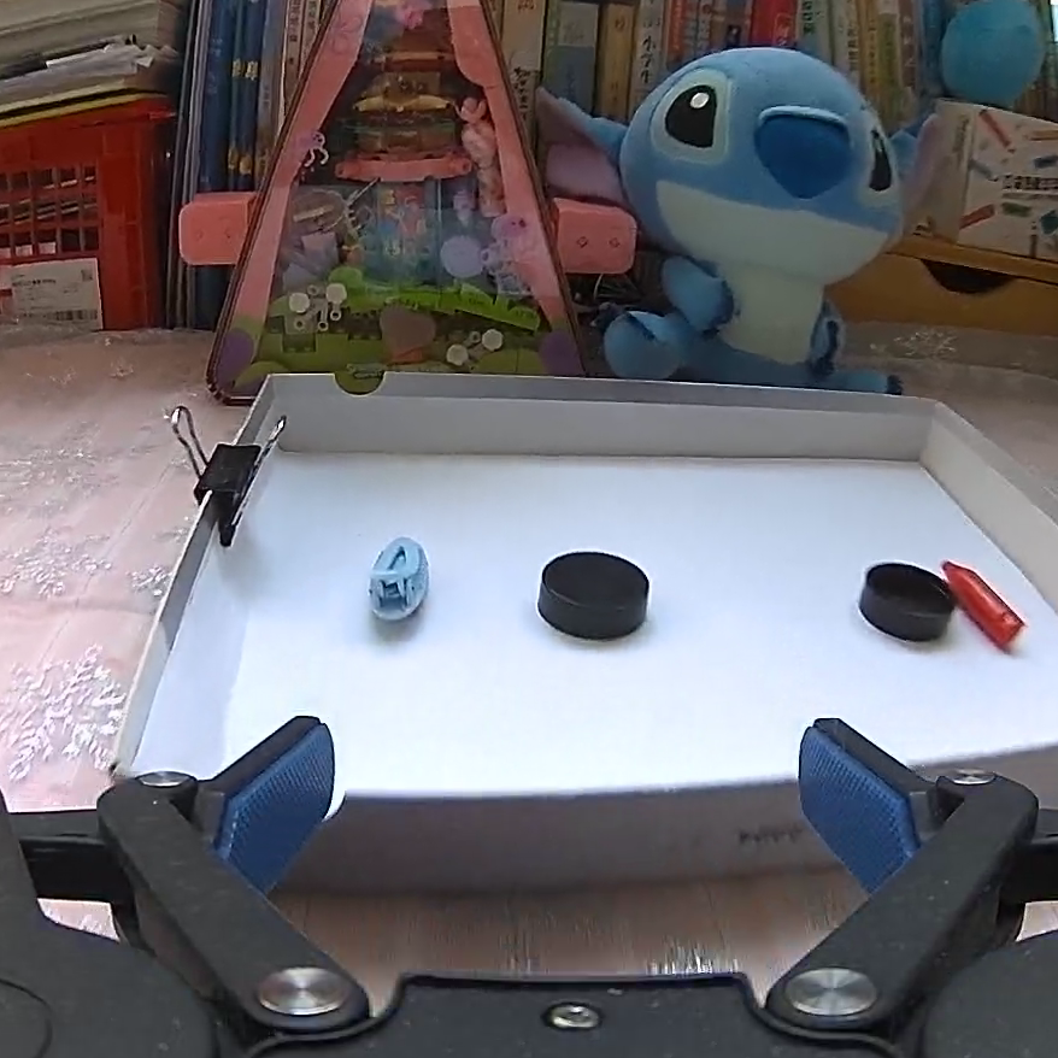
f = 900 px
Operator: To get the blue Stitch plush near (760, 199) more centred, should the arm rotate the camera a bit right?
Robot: Yes
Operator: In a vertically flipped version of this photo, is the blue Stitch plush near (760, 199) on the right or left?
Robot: Right
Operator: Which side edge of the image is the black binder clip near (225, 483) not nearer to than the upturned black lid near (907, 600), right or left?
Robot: Right
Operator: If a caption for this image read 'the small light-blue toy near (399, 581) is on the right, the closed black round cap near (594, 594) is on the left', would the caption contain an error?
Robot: Yes
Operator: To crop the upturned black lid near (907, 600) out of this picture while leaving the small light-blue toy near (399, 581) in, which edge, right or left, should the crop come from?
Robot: Right
